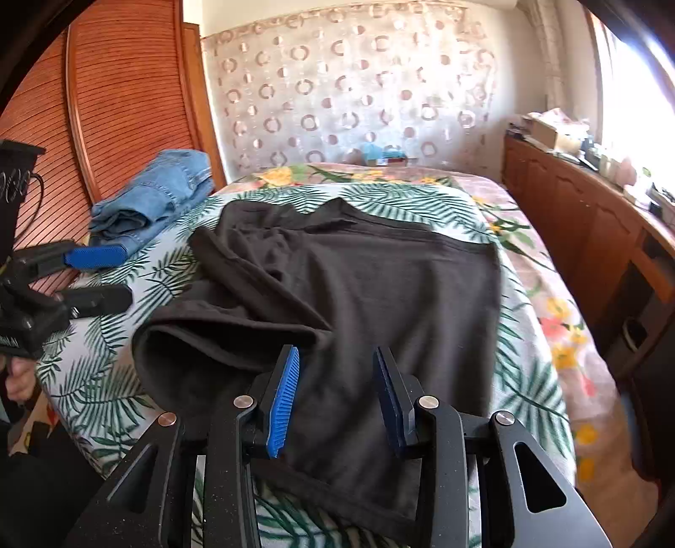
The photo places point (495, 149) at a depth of 1570 mm.
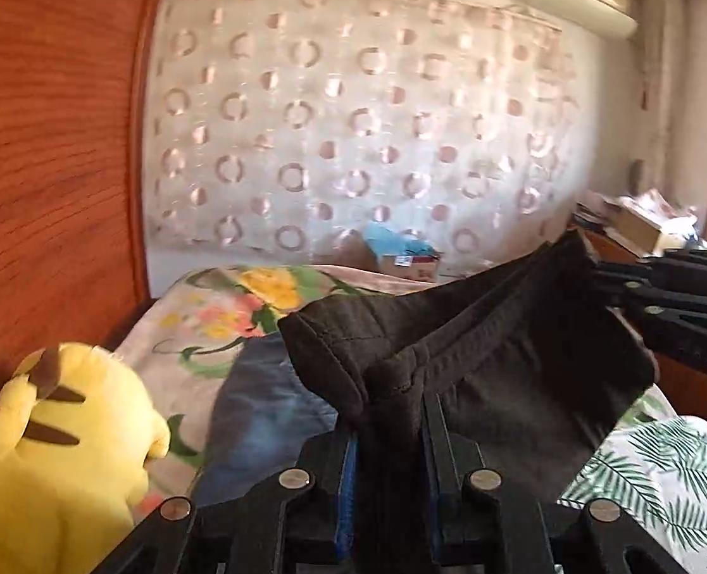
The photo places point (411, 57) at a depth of 1680 mm.
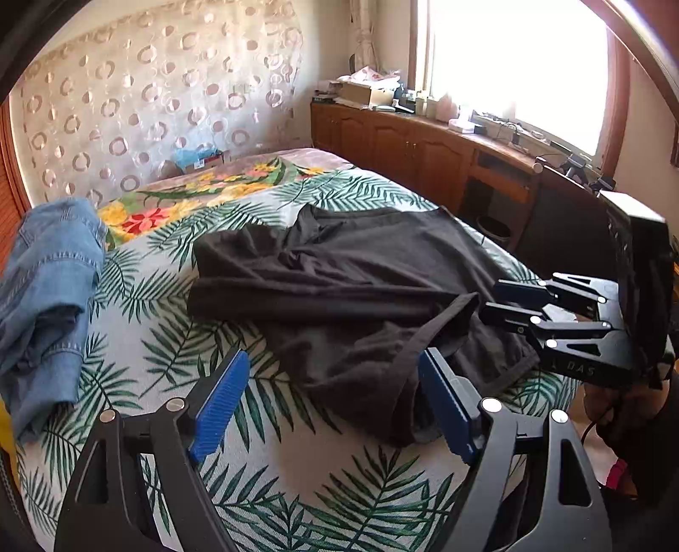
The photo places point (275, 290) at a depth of 207 mm.
